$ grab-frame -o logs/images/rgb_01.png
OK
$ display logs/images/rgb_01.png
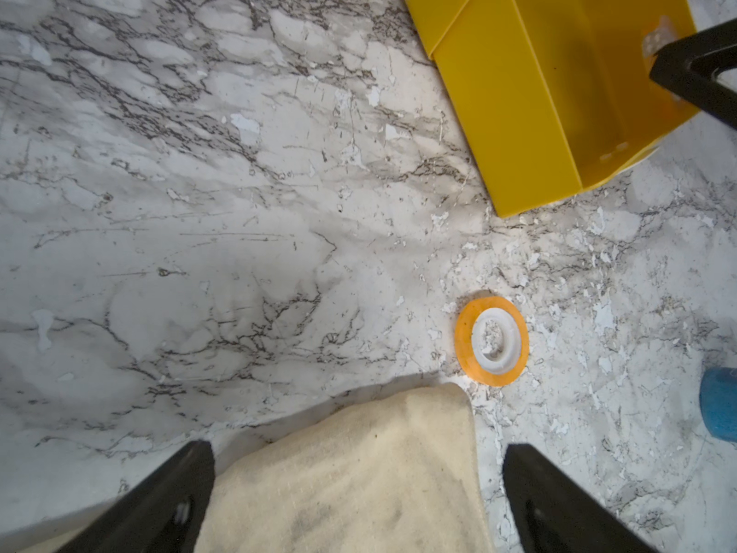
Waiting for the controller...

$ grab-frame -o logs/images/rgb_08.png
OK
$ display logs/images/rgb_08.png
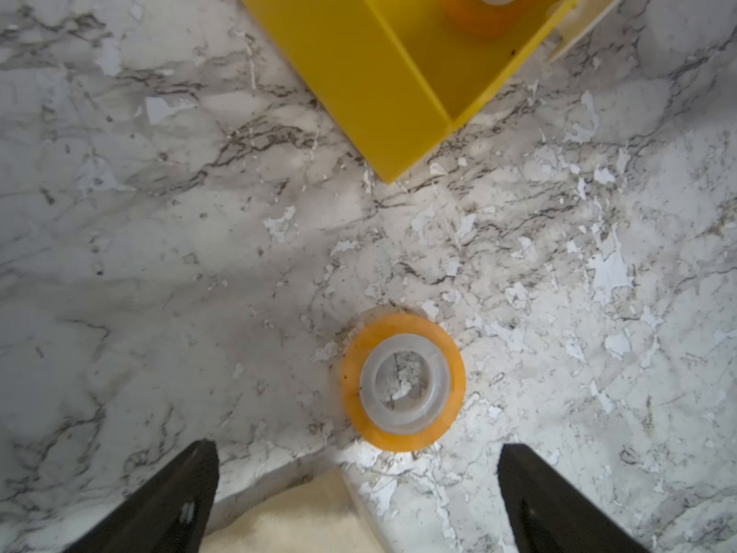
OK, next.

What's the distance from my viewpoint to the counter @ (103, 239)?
4.5 inches
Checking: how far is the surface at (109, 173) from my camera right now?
4.5 inches
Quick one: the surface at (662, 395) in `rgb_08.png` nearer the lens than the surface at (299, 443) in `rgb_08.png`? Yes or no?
no
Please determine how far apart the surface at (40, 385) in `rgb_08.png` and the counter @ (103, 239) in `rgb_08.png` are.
2.2 inches
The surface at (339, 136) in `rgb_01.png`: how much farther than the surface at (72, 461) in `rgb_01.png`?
2.5 inches
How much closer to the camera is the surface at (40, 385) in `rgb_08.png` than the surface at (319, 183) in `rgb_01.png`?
2.7 inches
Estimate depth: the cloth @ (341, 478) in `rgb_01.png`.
6.1 inches
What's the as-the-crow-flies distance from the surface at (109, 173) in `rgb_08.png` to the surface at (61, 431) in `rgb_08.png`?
3.6 inches
